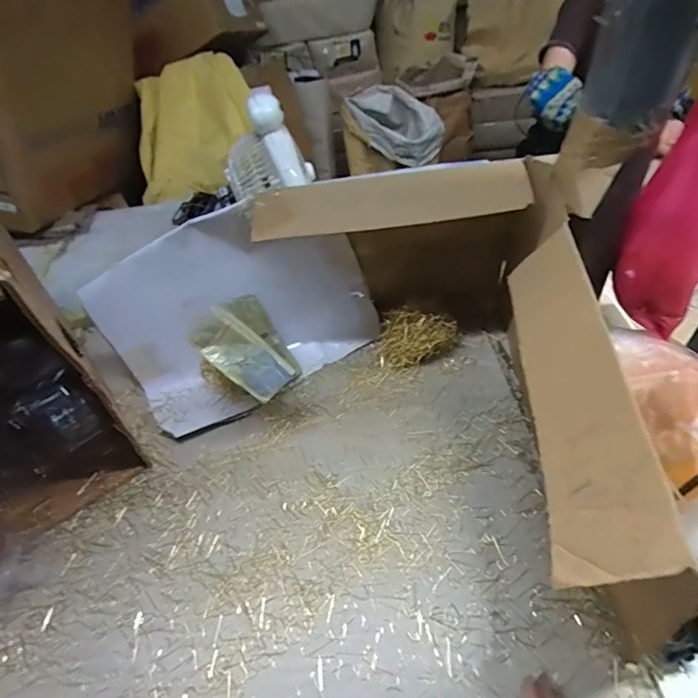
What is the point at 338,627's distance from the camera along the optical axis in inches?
19.53

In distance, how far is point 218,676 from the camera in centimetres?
47.3

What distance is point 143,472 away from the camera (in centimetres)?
64.7

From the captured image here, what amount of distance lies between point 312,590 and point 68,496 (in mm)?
341

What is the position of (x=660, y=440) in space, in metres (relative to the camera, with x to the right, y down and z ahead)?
(0.338, 0.099, 0.517)

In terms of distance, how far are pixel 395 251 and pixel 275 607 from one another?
0.511 meters

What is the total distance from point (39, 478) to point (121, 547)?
0.156 metres

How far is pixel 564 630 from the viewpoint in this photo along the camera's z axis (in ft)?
1.554

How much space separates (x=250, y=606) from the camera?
518mm

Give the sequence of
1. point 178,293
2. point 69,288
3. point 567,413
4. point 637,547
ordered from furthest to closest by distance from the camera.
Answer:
point 69,288, point 178,293, point 567,413, point 637,547

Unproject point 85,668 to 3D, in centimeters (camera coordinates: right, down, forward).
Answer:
(-27.3, 33.2, 49.5)

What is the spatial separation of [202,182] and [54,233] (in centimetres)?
43.1

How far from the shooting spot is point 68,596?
1.782 ft

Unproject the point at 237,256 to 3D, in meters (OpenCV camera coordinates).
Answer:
(-0.165, -0.137, 0.703)

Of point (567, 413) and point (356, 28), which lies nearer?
point (567, 413)

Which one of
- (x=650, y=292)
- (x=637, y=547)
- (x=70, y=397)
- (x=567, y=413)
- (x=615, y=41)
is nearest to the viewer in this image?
(x=637, y=547)

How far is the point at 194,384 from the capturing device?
0.741 metres

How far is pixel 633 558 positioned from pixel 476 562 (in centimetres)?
25.8

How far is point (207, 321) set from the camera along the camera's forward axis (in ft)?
2.017

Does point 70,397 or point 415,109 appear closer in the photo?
point 70,397

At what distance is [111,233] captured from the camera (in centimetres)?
105.1

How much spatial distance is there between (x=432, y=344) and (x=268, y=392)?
0.858 feet

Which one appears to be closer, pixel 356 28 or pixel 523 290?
pixel 523 290
